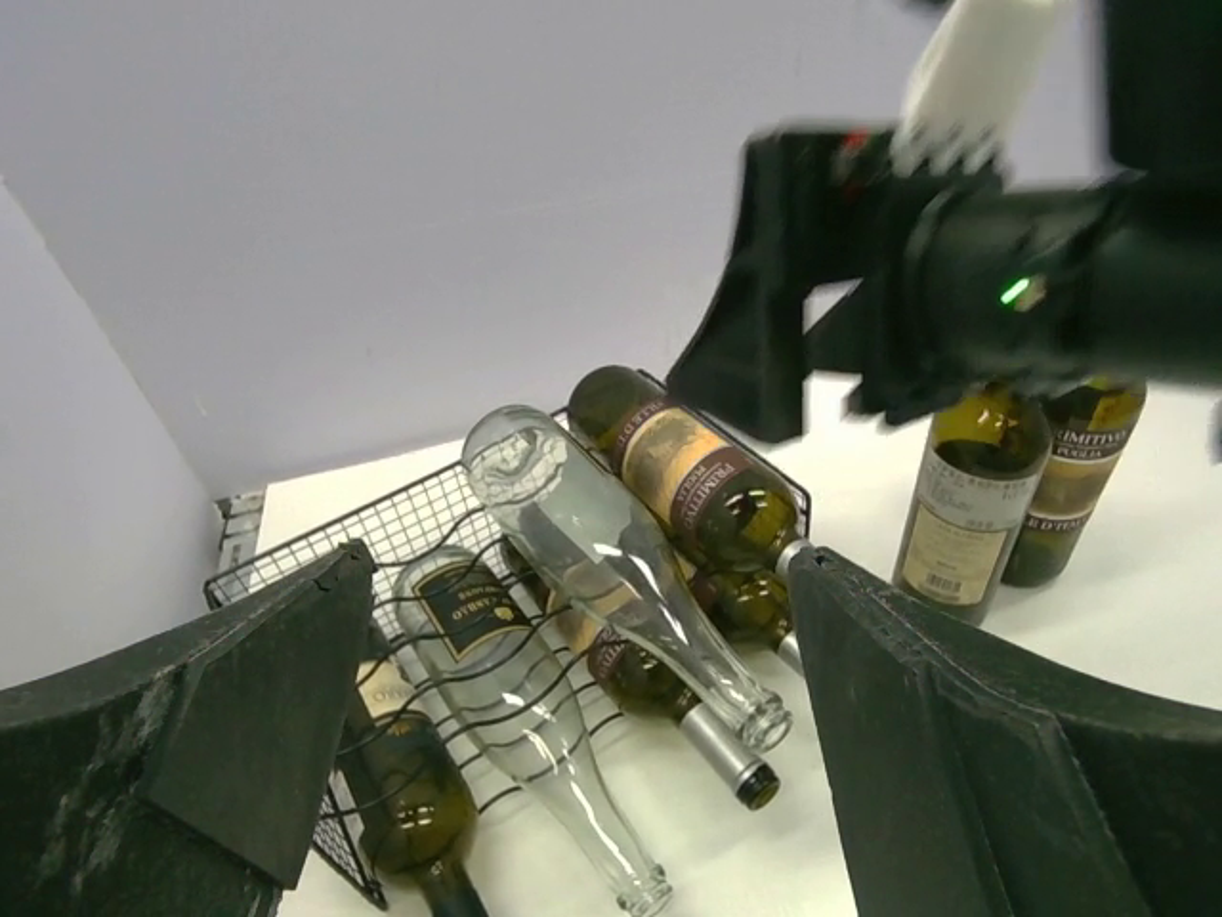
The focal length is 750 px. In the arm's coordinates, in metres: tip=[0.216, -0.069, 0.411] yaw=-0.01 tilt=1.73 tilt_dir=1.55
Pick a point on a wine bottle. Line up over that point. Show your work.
Wine bottle: pixel (409, 791)
Where the gripper would land: below the image
Offset right in the image ≈ -0.148 m
Offset up in the image ≈ 0.116 m
Image right, in the arm's axes = (cos(yaw), sin(yaw)) = (cos(-0.01), sin(-0.01)) = (1.000, -0.010)
Image up, in the arm's axes = (-sin(yaw), cos(yaw)) = (0.010, 1.000)
Move = offset right × image right + offset up × image up = -0.148 × (1.000, -0.010) + 0.116 × (0.010, 1.000) = (-0.147, 0.117) m
Goal = tip + move = (0.216, -0.069) + (-0.147, 0.117) = (0.069, 0.048) m
Distance to move = √((-0.147)² + 0.117²) = 0.188 m
Lined up to begin with (within 0.02 m)? 0.188 ≥ 0.02, so no
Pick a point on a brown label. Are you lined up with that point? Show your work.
Brown label: pixel (464, 597)
Where the gripper would land: below the image
Offset right in the image ≈ -0.130 m
Offset up in the image ≈ 0.252 m
Image right, in the arm's axes = (cos(yaw), sin(yaw)) = (cos(-0.01), sin(-0.01)) = (1.000, -0.010)
Image up, in the arm's axes = (-sin(yaw), cos(yaw)) = (0.010, 1.000)
Move = offset right × image right + offset up × image up = -0.130 × (1.000, -0.010) + 0.252 × (0.010, 1.000) = (-0.127, 0.253) m
Goal = tip + move = (0.216, -0.069) + (-0.127, 0.253) = (0.089, 0.184) m
Distance to move = √((-0.127)² + 0.253²) = 0.283 m
Lined up (within 0.02 m)? 0.283 ≥ 0.02, so no
